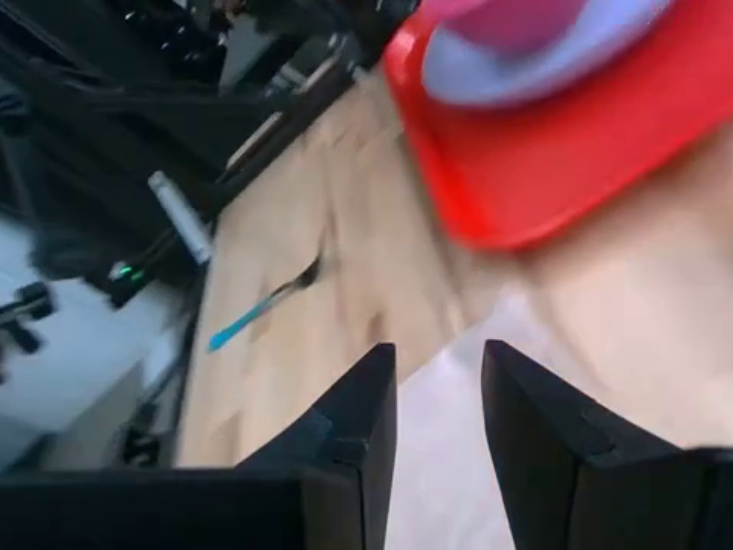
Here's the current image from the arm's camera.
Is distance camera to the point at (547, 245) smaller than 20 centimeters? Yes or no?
No.
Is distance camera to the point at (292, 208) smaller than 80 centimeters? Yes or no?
Yes.
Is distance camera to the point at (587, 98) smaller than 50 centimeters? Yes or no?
Yes.
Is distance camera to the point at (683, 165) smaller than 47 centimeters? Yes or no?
Yes.
